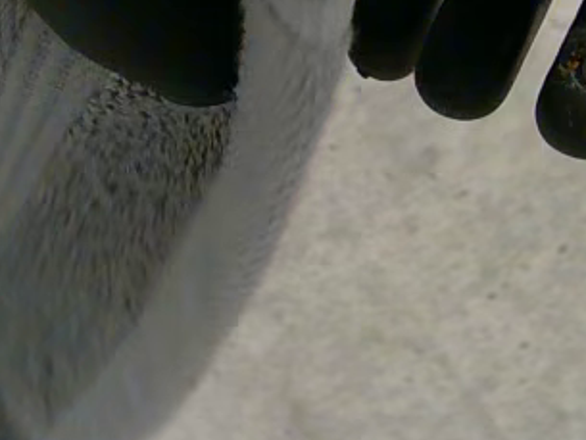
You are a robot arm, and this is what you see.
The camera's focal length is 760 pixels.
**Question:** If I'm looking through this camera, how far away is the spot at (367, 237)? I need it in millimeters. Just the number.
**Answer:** 713

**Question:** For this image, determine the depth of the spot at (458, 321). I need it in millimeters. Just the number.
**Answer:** 693

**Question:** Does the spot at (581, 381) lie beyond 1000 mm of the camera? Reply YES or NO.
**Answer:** NO

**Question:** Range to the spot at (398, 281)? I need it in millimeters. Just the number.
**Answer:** 706

